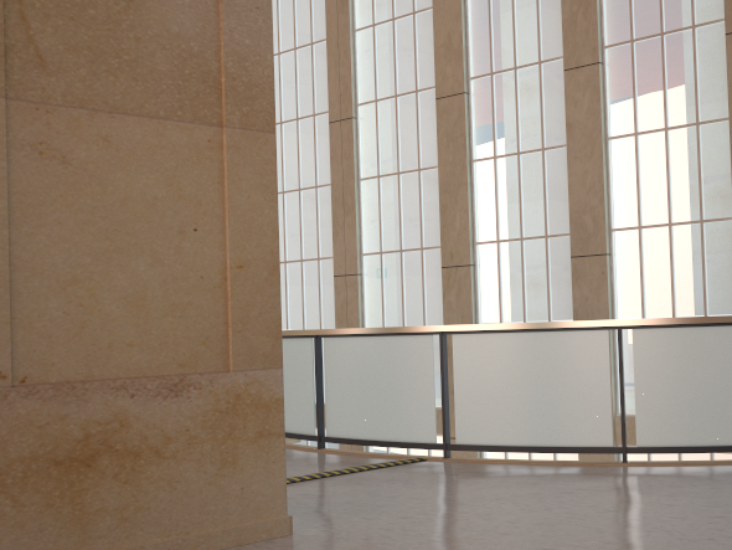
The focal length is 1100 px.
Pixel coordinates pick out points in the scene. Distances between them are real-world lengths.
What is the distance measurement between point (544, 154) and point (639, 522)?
1231 centimetres

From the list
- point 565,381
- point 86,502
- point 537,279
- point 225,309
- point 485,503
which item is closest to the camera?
point 86,502

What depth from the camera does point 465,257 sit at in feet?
72.6

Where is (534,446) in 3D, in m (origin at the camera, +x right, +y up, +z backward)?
(2.12, -2.16, -13.69)

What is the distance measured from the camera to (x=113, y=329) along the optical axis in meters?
8.59

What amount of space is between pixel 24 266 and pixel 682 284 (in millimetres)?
13265

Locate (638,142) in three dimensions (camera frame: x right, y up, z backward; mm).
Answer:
(4868, 2373, -19399)

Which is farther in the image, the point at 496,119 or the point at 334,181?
the point at 334,181

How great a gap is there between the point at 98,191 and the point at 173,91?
3.66 feet

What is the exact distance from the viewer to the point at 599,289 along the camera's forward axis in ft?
64.9

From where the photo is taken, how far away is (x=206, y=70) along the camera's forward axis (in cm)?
933

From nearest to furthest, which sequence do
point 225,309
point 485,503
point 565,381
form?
point 225,309 < point 485,503 < point 565,381

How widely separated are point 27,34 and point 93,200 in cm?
130

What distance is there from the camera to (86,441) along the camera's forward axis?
834 centimetres

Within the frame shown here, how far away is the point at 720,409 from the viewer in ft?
42.5

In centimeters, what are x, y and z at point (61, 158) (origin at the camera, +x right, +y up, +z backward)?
(-227, 87, -837)

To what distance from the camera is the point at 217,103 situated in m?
9.39

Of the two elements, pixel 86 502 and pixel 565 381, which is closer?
pixel 86 502

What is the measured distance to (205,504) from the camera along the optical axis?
904cm

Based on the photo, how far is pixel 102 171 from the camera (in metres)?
8.60

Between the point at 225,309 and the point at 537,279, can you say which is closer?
the point at 225,309

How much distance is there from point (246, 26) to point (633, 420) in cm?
1226

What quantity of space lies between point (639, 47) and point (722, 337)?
803cm
